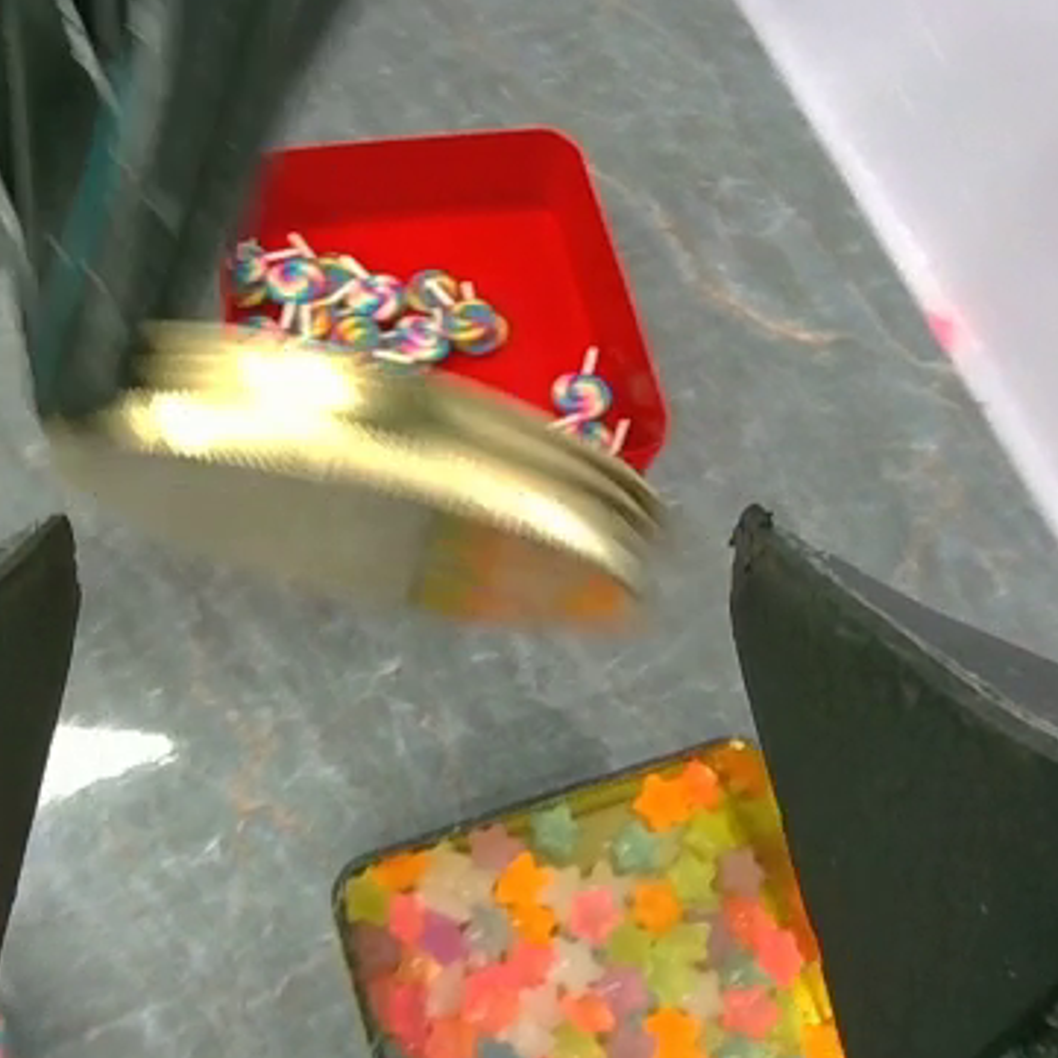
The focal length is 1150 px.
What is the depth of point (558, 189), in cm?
59.6
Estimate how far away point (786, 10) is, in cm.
68.9
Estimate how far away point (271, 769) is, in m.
0.466
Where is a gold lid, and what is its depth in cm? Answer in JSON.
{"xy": [303, 464], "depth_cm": 12.2}
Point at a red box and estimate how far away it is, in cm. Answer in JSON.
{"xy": [487, 206], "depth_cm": 60.8}
